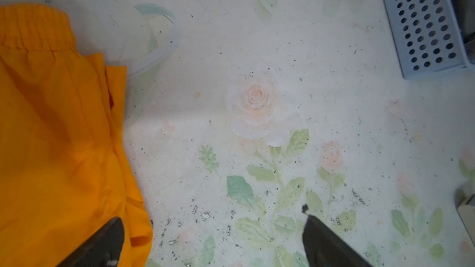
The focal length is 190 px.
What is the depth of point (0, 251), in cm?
15.2
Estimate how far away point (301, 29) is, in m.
0.32
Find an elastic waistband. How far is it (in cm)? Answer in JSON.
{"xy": [30, 27], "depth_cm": 17.7}
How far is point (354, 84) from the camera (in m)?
0.33
